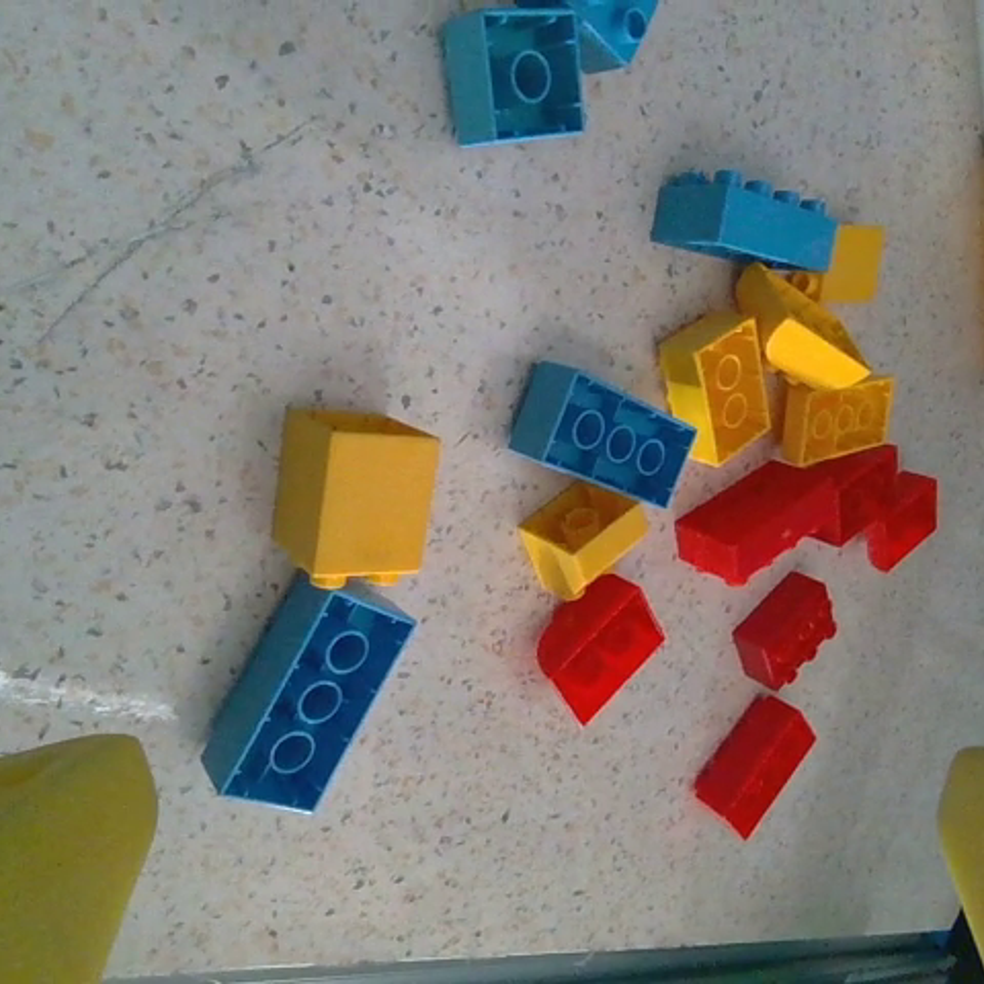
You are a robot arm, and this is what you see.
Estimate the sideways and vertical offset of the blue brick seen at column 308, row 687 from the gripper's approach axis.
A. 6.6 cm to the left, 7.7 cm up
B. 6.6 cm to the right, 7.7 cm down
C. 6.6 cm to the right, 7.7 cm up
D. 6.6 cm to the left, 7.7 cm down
D
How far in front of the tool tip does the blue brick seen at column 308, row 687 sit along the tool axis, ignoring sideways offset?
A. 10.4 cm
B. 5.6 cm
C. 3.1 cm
A
